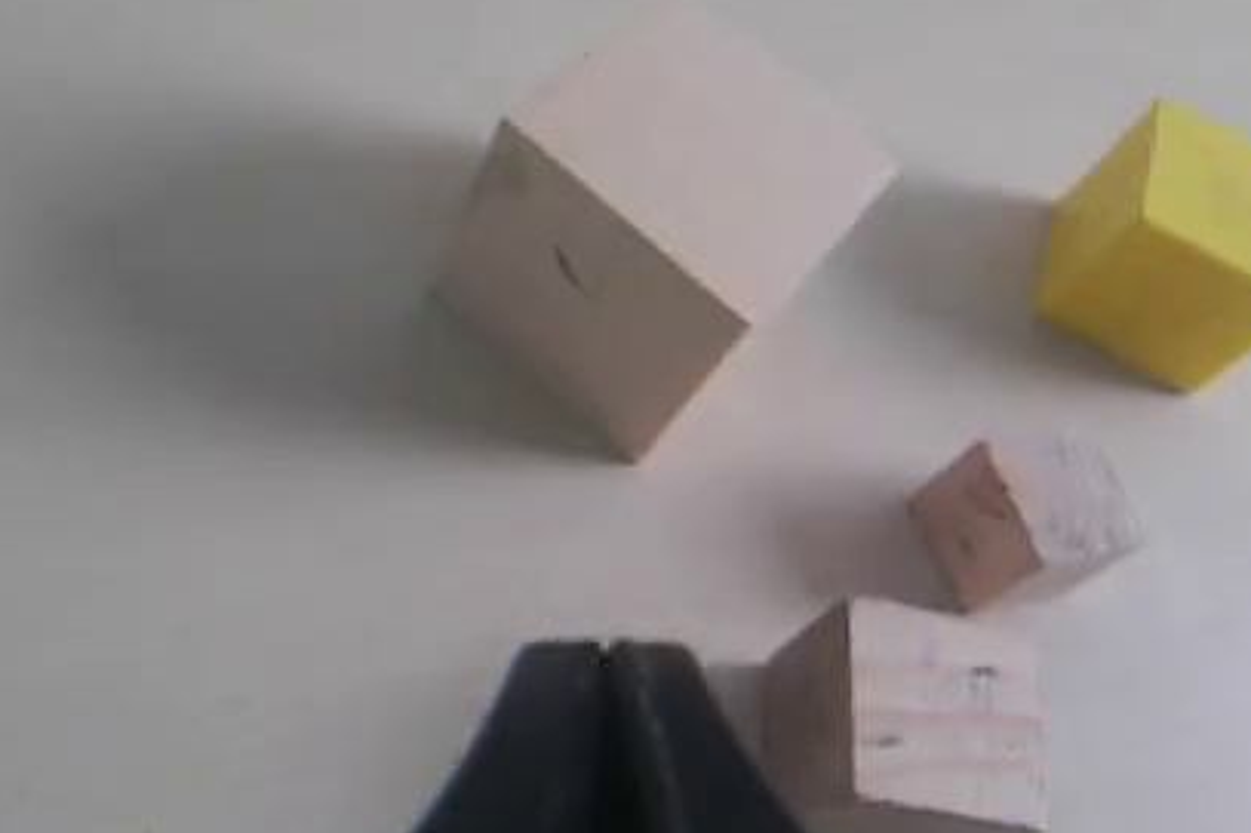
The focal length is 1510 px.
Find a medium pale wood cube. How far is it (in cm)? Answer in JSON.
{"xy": [659, 198], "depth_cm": 37.1}
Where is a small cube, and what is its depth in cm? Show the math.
Position in the image: (1022, 514)
Edges: (939, 557), (1112, 470)
Span in pixels = √((1112 - 939)² + (557 - 470)²) = 194 px
True span ≈ 5.4 cm
Depth = focal length · true span / span in pixels = 1510 · 5.4 / 194 = 42.0 cm
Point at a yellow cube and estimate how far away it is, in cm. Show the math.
Position in the image: (1184, 238)
Edges: (1125, 362), (1249, 139)
Span in pixels = √((1249 - 1125)² + (362 - 139)²) = 255 px
True span ≈ 8.1 cm
Depth = focal length · true span / span in pixels = 1510 · 8.1 / 255 = 48.0 cm
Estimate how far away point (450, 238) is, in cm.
40.8
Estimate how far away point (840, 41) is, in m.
0.55
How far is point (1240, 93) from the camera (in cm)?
61.1
